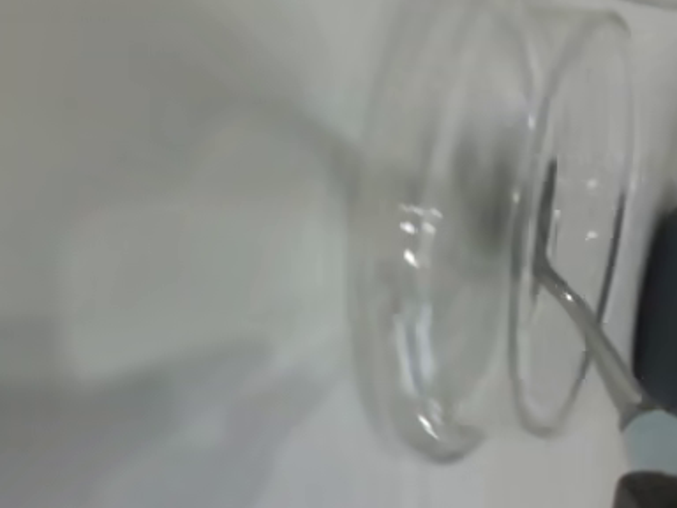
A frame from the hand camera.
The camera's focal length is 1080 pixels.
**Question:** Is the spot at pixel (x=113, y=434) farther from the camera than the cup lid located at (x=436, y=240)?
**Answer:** nope

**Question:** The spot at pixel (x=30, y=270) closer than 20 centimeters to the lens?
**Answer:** yep

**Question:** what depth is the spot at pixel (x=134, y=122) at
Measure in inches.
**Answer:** 4.5 inches

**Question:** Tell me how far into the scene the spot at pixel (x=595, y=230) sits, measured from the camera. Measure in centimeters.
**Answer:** 31.8 centimeters

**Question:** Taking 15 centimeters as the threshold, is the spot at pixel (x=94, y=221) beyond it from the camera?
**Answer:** nope

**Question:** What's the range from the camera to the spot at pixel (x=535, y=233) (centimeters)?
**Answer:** 25.6 centimeters

